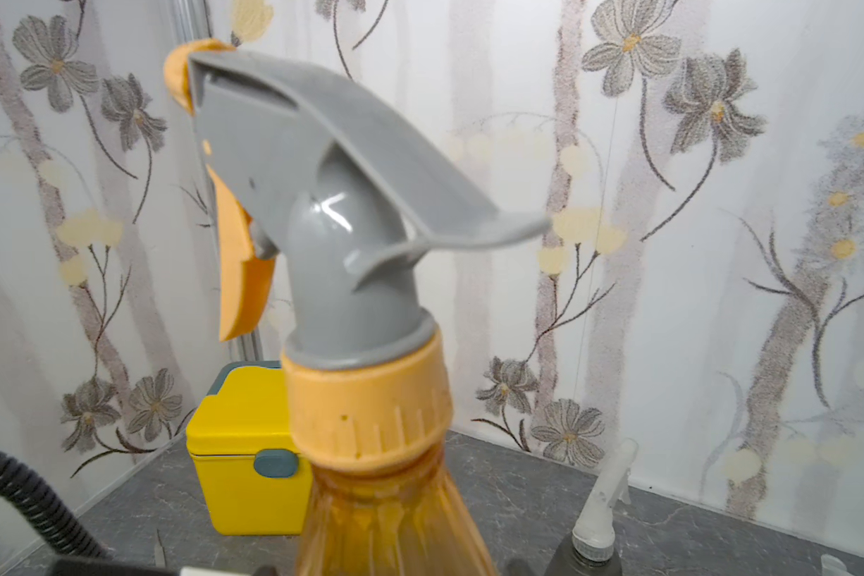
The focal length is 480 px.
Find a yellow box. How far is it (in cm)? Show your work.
Location: (253, 472)
Endpoints: (222, 368), (271, 533)
Size in pixels = sqrt((271 - 222)**2 + (533 - 368)**2) = 172 px
True size ~ 20.9 cm
Depth = focal length * true size / size in pixels = 480 * 20.9 / 172 = 58.3 cm
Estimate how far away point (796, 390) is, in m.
0.53
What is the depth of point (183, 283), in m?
0.79
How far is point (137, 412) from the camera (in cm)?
75.7
